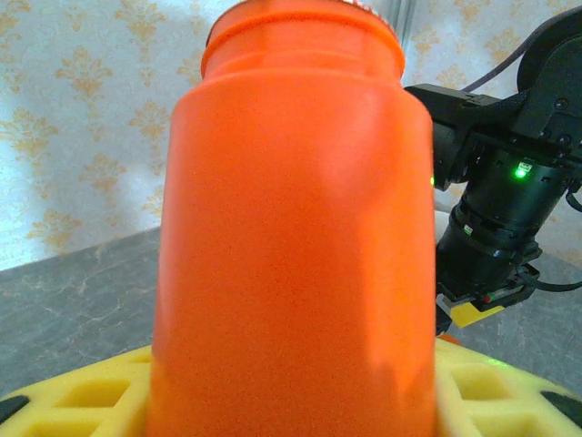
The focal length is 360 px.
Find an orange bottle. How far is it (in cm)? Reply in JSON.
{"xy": [291, 237], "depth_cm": 5.1}
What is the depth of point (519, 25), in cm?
55.5
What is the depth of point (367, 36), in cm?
6.2
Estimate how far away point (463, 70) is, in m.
0.64
